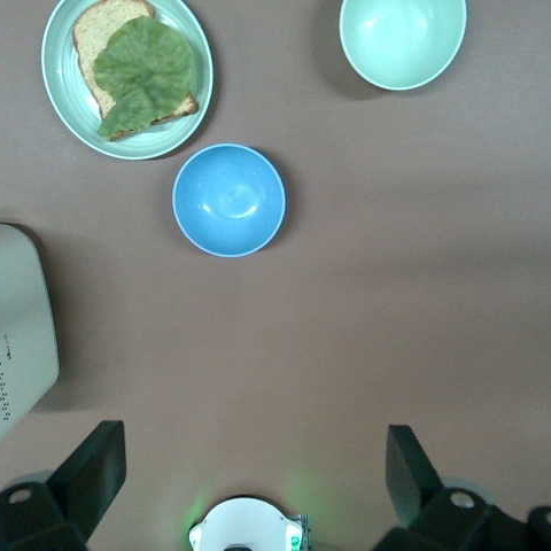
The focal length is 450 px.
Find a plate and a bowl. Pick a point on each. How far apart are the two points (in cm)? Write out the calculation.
Plate: pixel (76, 106), depth: about 54.0 cm
Bowl: pixel (229, 198), depth: about 58.2 cm
Offset across the image: about 21.1 cm
Depth offset = 58.2 - 54.0 = 4.2 cm
Distance = sqrt(offset across the image^2 + depth offset^2) = sqrt(21.1^2 + 4.2^2) = 21.5 cm
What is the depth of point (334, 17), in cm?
52.2
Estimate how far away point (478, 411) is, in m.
0.675
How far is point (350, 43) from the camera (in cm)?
50.1
